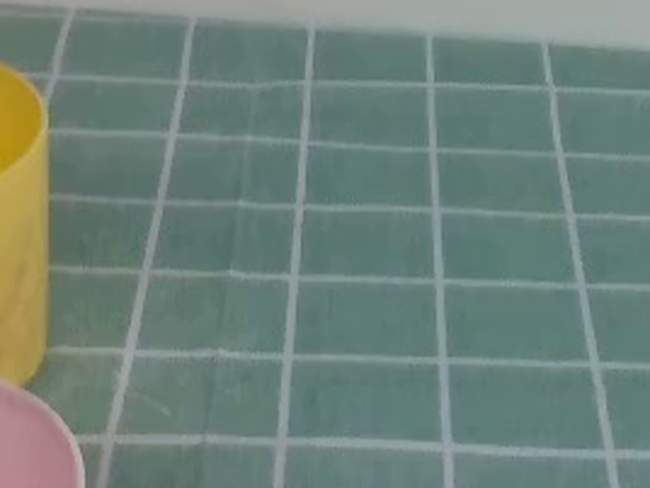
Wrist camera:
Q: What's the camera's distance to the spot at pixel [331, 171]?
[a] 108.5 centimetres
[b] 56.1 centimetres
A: [b] 56.1 centimetres
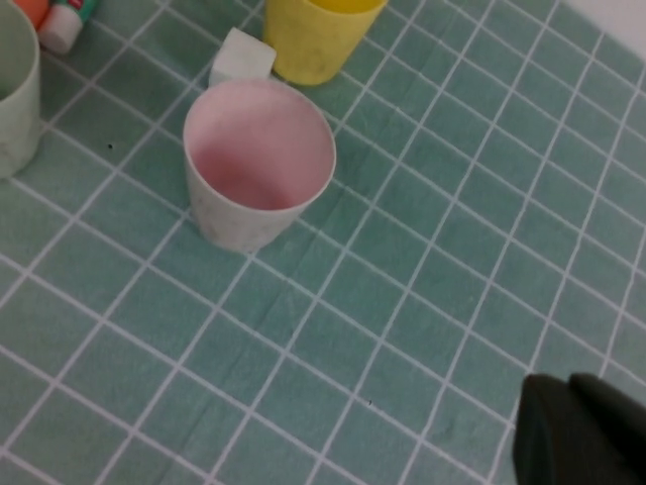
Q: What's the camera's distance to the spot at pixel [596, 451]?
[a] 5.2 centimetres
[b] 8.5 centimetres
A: [b] 8.5 centimetres
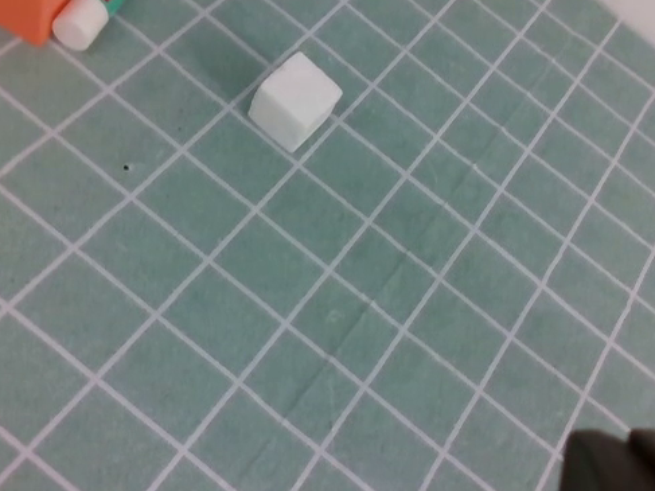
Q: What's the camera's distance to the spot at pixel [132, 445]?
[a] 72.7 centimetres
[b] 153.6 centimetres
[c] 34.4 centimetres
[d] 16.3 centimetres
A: [c] 34.4 centimetres
